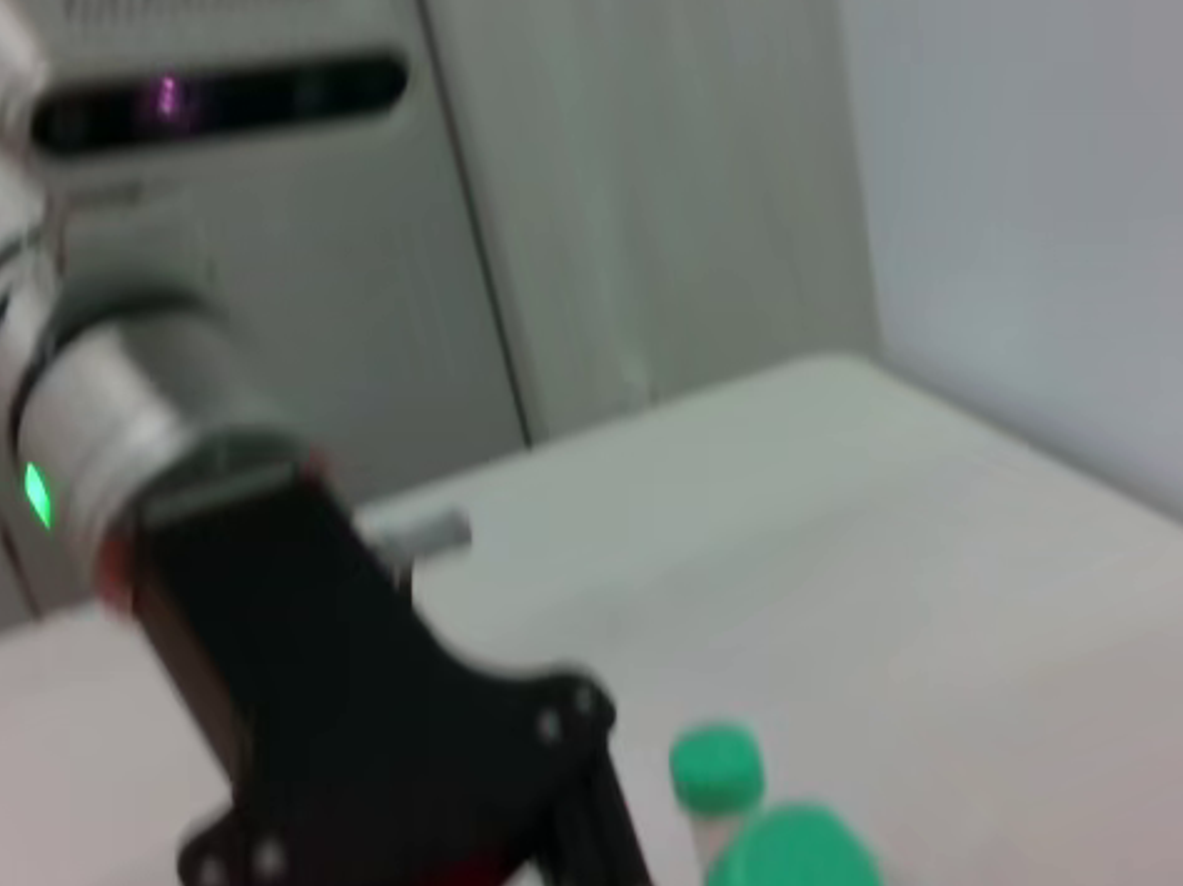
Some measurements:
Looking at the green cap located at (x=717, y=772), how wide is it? Looks like 2.1 cm.
